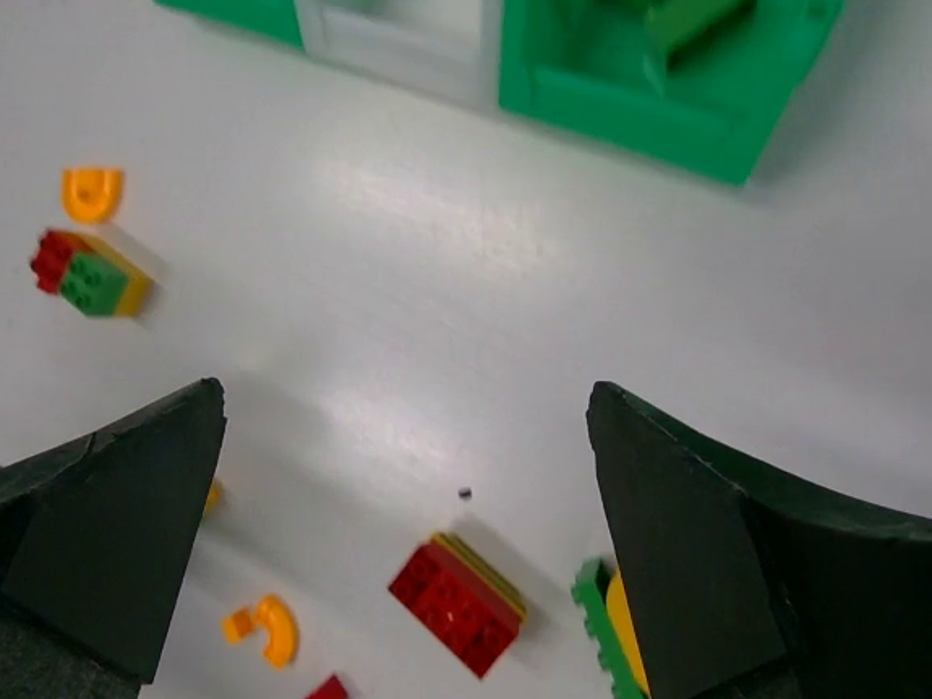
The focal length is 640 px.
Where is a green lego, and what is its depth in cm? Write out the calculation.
Position in the image: (94, 284)
Endpoints: (67, 272), (119, 298)
Size in the image = √((119 - 67)² + (298 - 272)²) = 58 px
True size ≈ 3.6 cm
Depth = focal length · true size / size in the image = 640 · 3.6 / 58 = 39.7 cm
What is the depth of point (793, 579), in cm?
6.5
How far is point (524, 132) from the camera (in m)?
0.341
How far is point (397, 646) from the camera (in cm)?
36.6
